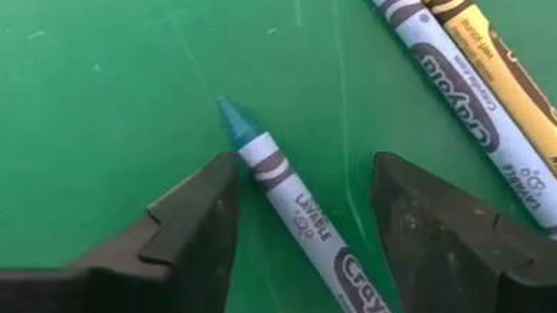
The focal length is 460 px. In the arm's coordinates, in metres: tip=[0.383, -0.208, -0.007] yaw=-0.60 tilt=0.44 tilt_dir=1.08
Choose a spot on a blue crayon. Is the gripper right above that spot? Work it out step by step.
Blue crayon: at (304, 225)
Going straight down, the gripper lands at: (309, 173)
Error right in the picture: about -0.001 m
Error up in the picture: about -0.011 m
Picture right, in the arm's axes = (cos(yaw), sin(yaw)) = (cos(-0.60), sin(-0.60)) = (0.825, -0.565)
Picture up, in the arm's axes = (-sin(yaw), cos(yaw)) = (0.565, 0.825)
Move = error right * picture right + error up * picture up = -0.001 * (0.825, -0.565) + (-0.011) * (0.565, 0.825) = (-0.007, -0.009) m
Target = tip + move = (0.383, -0.208) + (-0.007, -0.009) = (0.376, -0.217) m
Length of the move = sqrt((-0.007)^2 + (-0.009)^2) = 0.011 m
Lined up (within 0.02 m)? 0.011 < 0.02, so yes
